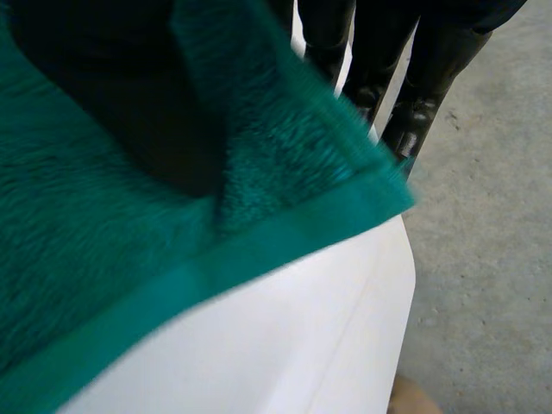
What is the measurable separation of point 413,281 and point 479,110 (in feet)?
0.899

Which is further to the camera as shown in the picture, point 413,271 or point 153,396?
point 413,271

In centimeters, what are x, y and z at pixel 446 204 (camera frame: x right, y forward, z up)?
(27.1, 52.9, -0.1)

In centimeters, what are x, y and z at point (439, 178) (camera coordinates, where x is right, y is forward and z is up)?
(25.6, 52.0, 4.0)

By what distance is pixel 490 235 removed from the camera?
1.688 ft

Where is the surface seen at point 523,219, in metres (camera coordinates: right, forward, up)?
(0.362, 0.485, -0.022)

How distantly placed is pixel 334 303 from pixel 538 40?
41.2 centimetres

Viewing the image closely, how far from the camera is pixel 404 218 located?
1.868 feet

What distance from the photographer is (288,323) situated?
0.230 meters

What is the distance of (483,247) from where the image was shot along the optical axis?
0.525 metres

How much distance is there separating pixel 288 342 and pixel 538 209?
1.466 feet

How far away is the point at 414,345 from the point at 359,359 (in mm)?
408

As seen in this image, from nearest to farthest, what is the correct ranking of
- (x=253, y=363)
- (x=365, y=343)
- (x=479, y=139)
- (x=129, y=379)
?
(x=129, y=379)
(x=253, y=363)
(x=365, y=343)
(x=479, y=139)

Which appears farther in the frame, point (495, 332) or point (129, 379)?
point (495, 332)

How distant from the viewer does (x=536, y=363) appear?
1.802 feet

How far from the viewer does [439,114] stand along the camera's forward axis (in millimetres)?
489

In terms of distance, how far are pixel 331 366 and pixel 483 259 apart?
0.391 meters

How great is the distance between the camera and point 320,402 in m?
0.245

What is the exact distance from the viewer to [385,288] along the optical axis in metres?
0.412

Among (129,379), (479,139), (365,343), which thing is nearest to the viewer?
(129,379)

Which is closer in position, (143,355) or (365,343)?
(143,355)

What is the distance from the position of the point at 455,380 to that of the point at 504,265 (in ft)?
0.870

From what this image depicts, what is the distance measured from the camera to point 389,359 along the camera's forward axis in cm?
38.5
